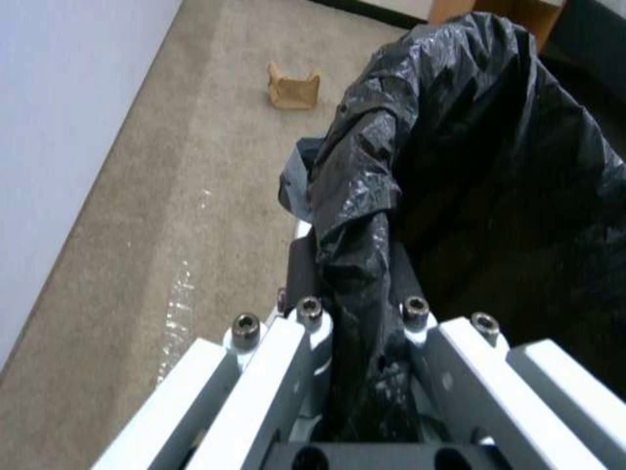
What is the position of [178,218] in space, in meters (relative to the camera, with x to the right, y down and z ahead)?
(-0.268, -0.025, 0.638)

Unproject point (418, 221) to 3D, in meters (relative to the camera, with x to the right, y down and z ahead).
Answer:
(0.064, -0.006, 0.194)

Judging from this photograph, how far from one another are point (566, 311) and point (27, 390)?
59.3cm

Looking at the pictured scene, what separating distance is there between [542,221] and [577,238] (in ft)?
0.059

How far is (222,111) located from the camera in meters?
0.870

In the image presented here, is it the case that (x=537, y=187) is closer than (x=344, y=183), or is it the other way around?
(x=344, y=183)

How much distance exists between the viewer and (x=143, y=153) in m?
0.714

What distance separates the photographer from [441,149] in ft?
0.542

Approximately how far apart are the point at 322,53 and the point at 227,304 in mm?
921

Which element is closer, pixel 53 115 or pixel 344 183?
pixel 344 183

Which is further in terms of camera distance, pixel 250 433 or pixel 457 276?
pixel 457 276

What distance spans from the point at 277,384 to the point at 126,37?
853mm

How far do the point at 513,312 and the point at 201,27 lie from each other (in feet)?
3.934

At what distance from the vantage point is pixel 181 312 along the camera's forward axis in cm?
53.3

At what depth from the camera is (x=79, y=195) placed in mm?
571

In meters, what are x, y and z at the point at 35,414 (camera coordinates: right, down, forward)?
(-0.360, 0.175, 0.412)

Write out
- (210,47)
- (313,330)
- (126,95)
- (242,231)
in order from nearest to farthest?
(313,330) → (242,231) → (126,95) → (210,47)

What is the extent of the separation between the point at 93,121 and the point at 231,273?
34.2cm

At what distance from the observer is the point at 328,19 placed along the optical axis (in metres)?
1.443

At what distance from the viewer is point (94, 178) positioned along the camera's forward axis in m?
0.618

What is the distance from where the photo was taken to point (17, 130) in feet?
1.365

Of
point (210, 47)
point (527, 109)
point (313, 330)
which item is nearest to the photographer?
point (313, 330)

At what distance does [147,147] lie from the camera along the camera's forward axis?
0.730 meters
